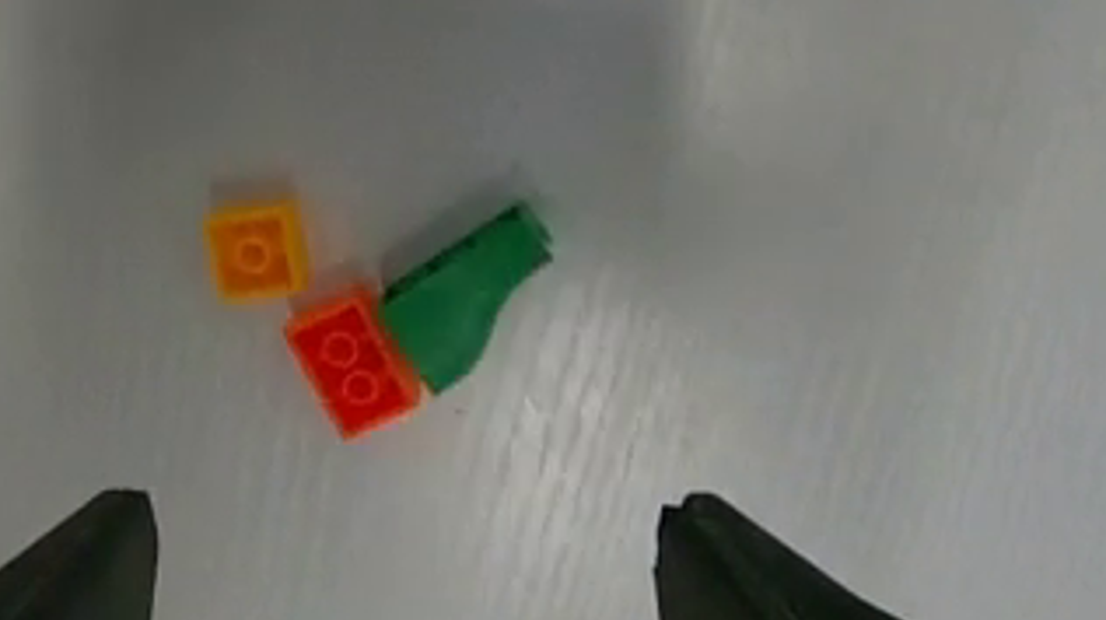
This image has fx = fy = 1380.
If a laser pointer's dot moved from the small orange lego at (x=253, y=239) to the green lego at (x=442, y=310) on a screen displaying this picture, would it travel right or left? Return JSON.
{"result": "right"}
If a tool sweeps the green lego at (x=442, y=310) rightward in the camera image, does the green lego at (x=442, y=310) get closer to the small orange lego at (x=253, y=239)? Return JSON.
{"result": "no"}
